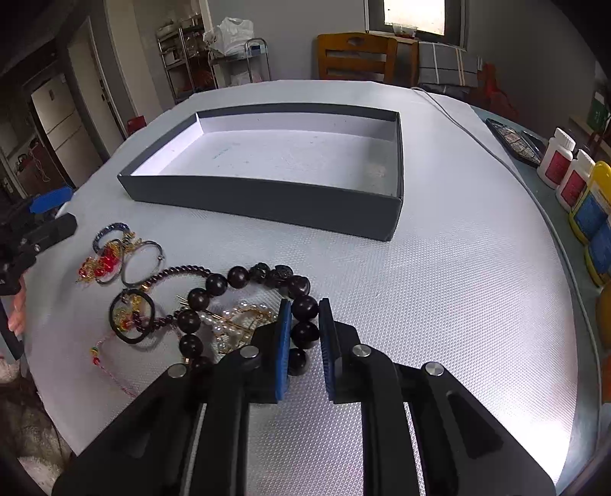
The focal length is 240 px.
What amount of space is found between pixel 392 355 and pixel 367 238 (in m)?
0.085

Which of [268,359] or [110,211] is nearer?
[268,359]

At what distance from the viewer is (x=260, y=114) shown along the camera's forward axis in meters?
0.277

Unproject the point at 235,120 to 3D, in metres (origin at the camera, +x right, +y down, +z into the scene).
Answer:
(-0.098, -0.188, 0.293)

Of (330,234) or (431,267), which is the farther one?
(330,234)

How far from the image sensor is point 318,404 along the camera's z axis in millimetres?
103

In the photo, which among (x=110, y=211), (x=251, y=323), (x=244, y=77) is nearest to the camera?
(x=251, y=323)

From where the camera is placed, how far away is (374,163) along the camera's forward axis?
8.69 inches

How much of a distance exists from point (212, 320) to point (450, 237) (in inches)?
7.14

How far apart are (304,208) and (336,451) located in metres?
0.152

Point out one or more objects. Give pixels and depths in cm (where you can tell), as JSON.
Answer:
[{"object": "large dark bead bracelet", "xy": [237, 278]}, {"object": "cable", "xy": [469, 133]}, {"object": "shallow grey box", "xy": [267, 202], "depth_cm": 16.7}]

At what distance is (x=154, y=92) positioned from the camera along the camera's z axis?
1642mm

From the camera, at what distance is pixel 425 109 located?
1.101 feet

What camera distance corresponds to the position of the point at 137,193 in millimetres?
216

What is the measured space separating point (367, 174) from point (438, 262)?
0.107 meters

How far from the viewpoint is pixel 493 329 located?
0.111 metres

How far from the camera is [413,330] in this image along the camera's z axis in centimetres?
12.2

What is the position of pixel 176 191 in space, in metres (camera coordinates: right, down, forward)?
(-0.116, -0.054, 0.189)
